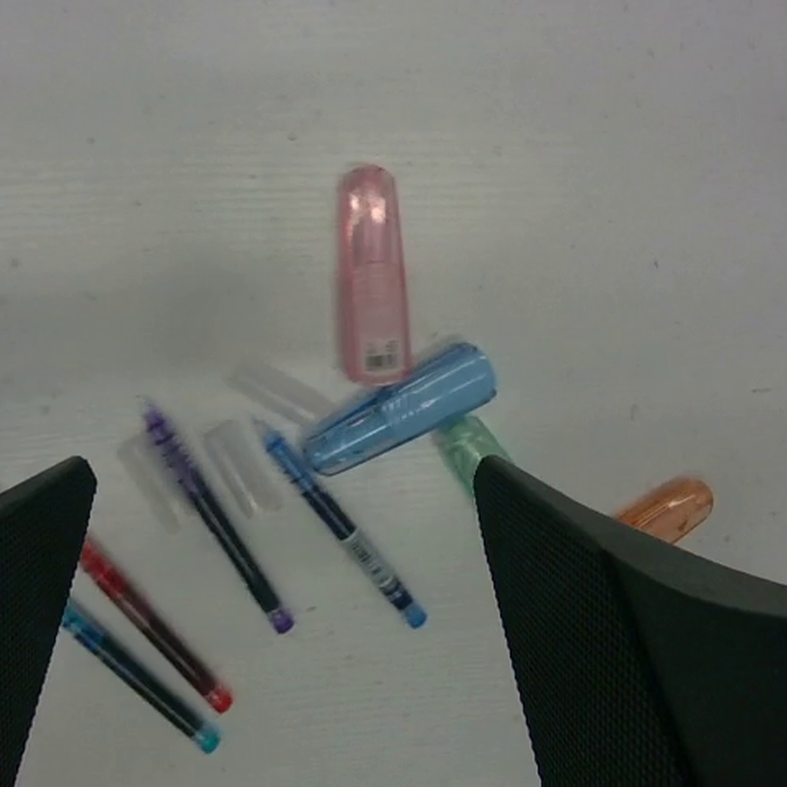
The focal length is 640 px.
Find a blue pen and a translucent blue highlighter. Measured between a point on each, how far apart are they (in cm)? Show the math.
Blue pen: pixel (363, 553), depth ≈ 28.0 cm
Translucent blue highlighter: pixel (451, 384), depth ≈ 26.2 cm
Offset in the image plane ≈ 8.1 cm
Depth offset = 28.0 − 26.2 = 1.8 cm
Total distance = √(offset in the image plane² + depth offset²) = √(8.1² + 1.8²) = 8.3 cm
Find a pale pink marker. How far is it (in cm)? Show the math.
Pixel: (374, 307)
Edges: (363, 166), (378, 383)
Size in pixels = √((378 − 363)² + (383 − 166)²) = 218 px
Real size ≈ 8.7 cm
Depth = focal length × real size ÷ size in pixels = 640 × 8.7 ÷ 218 = 25.5 cm
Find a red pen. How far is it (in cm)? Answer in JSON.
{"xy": [109, 577], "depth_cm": 27.2}
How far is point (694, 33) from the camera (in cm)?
25.8
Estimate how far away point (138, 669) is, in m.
0.282
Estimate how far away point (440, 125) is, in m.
0.254
